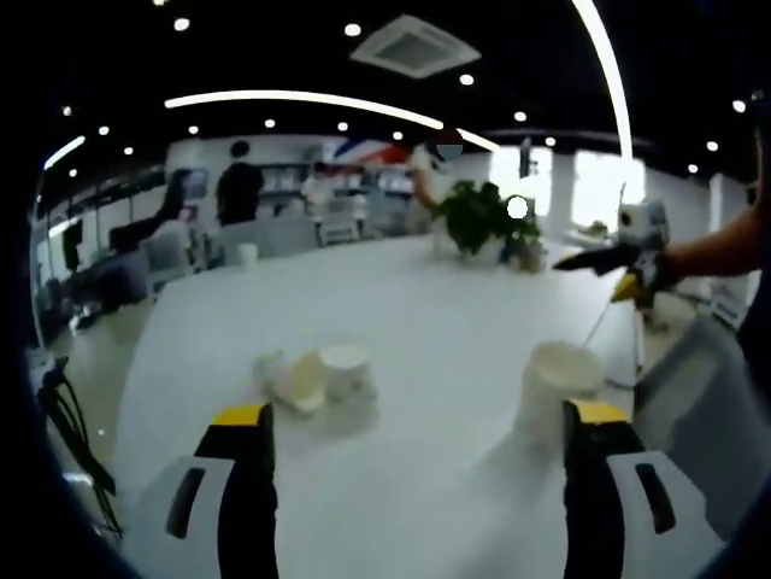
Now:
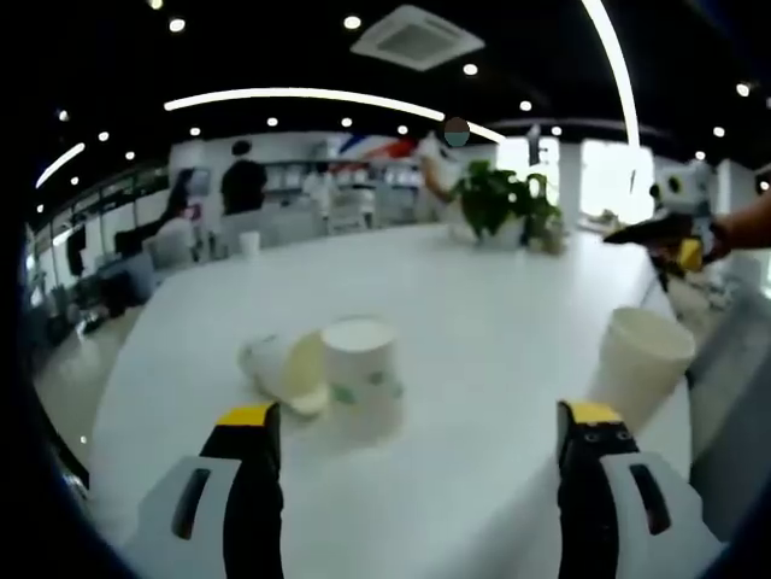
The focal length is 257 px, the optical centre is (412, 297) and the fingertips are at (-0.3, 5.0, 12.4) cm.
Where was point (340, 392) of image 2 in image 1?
[333, 397]
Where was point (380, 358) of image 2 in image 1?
[359, 373]
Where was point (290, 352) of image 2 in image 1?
[295, 368]
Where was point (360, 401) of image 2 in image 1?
[347, 403]
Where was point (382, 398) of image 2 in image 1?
[363, 402]
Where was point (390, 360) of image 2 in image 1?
[369, 376]
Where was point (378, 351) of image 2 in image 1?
[360, 371]
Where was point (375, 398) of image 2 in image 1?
[358, 402]
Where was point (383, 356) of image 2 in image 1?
[362, 372]
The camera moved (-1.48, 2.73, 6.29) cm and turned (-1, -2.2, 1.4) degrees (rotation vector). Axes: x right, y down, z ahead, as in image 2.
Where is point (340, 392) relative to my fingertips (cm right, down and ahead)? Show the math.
Match in image 1: (333, 397)
Lens distortion: small
Without the rotation = (333, 397) rotated by (1, 2.2, -1.4) degrees = (347, 393)
Parallax in x = 347 - 340 = 7 px, too small to triangulate
Depth by eye ~ 16.6 cm
Right of the camera ~ -5.1 cm
Down from the camera ~ 6.7 cm
From the fingertips = (right, down, depth) - fingertips = (-5.1, 6.7, 16.6) - (-0.3, 5.0, 12.4) = (-4.8, 1.7, 4.2) cm
Between the fingers? no
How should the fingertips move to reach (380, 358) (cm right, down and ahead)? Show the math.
Match in image 1: (359, 373)
Lens distortion: too large to triangulate
Depth by eye ~ 16.1 cm
Right of the camera ~ -2.1 cm
Down from the camera ~ 4.0 cm
From the fingertips = (right, down, depth) - fingertips = (-2.1, 4.0, 16.1) - (-0.3, 5.0, 12.4) = (-1.8, -1.0, 3.7) cm
Between the fingers? no
